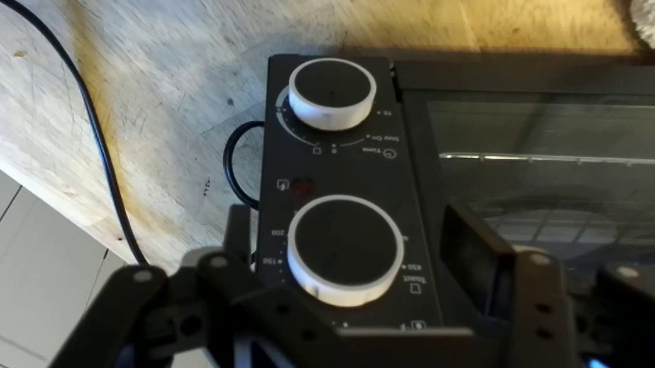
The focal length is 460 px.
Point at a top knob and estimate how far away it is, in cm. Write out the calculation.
Pixel: (332, 84)
Opposite edges: (288, 87), (373, 100)
Apparent size = √((373 − 288)² + (100 − 87)²) = 86 px
Physical size ≈ 4.1 cm
Distance = focal length × physical size / apparent size = 460 × 4.1 / 86 = 21.9 cm
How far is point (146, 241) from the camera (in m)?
0.44
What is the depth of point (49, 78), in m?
0.32
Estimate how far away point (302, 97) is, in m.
0.22
